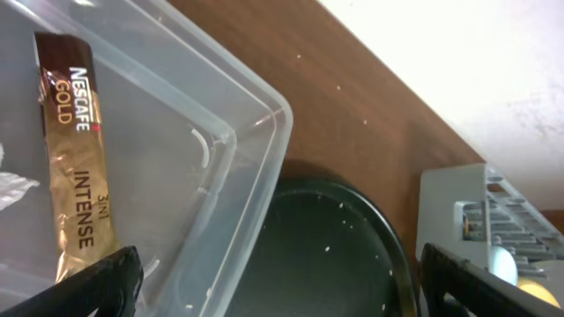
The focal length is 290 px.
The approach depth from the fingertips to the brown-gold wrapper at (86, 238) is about 80 millimetres.
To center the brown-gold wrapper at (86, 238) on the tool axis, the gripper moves 134 millimetres left and 62 millimetres down.
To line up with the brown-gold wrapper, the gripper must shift left.
